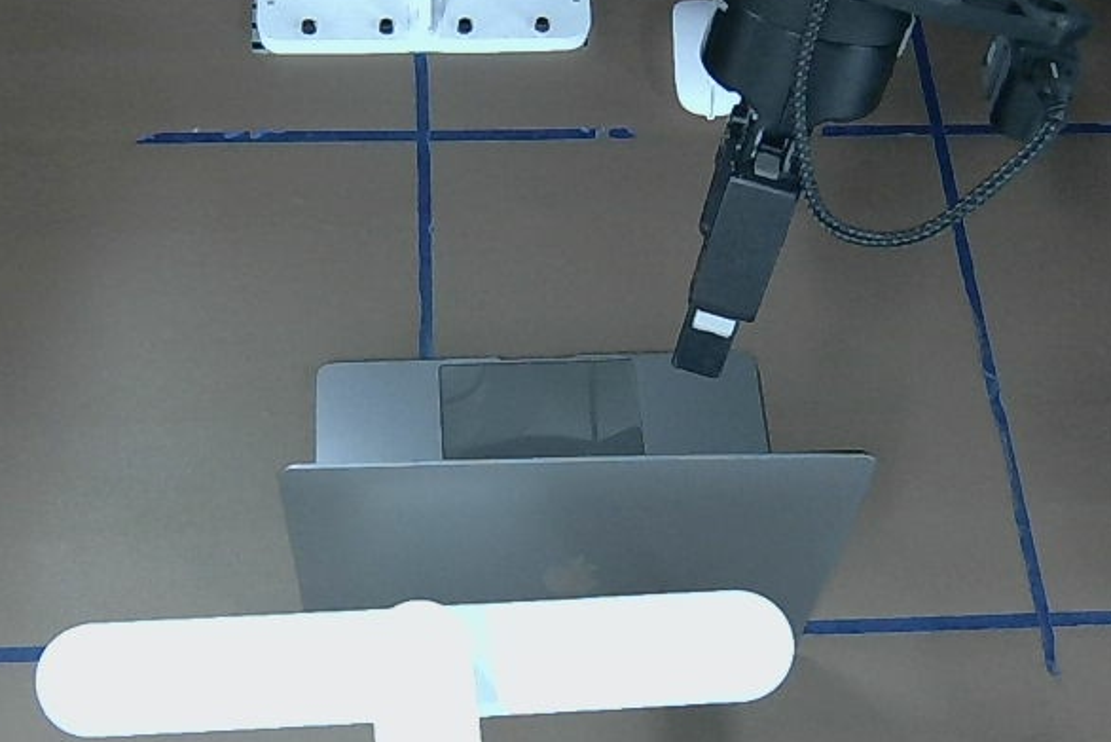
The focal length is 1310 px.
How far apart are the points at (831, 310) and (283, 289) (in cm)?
39.6
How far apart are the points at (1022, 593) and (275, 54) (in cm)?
68.0
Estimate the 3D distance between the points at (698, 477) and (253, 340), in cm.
38.3
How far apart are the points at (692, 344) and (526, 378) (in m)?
0.37
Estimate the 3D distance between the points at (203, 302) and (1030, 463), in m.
0.59
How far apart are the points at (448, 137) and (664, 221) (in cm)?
17.8
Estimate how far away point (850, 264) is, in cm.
96.7
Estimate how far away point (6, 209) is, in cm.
95.6
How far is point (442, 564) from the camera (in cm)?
72.2
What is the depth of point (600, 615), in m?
0.49
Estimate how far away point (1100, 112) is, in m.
1.04
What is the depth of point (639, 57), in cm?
103.3
